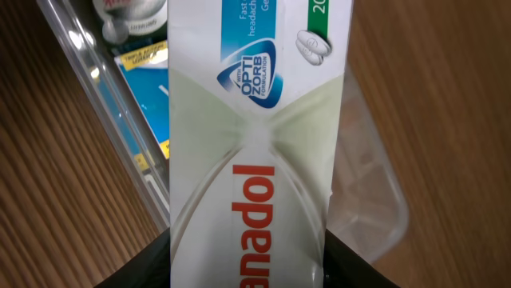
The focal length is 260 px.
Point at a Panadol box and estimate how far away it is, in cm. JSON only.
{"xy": [258, 49], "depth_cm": 7.1}
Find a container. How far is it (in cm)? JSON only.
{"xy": [368, 211], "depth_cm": 27.1}
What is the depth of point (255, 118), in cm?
7.3
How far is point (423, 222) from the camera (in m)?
0.289
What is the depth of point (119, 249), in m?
0.208
